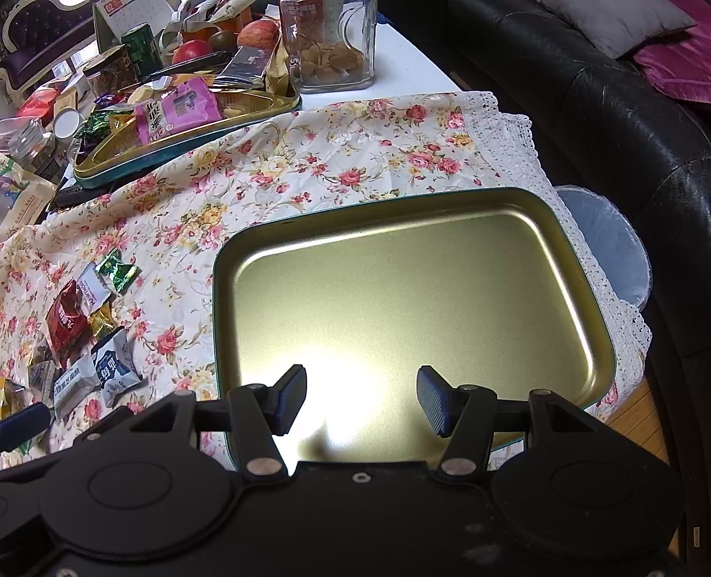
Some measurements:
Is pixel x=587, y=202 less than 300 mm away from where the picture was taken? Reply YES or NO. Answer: NO
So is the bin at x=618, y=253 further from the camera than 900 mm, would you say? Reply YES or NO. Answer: NO
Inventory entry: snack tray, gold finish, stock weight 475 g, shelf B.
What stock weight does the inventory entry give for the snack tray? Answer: The entry gives a stock weight of 475 g.
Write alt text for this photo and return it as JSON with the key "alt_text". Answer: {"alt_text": "Black robot gripper above an empty gold tray on a flowery tablecloth, with small wrapped snacks on the left and a black leather sofa on the right"}
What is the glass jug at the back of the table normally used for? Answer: Holding and pouring drinks
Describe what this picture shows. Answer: A black gripper reaches over an empty gold-coloured tray on a floral tablecloth, with wrapped snacks to the left and a cluttered table behind.
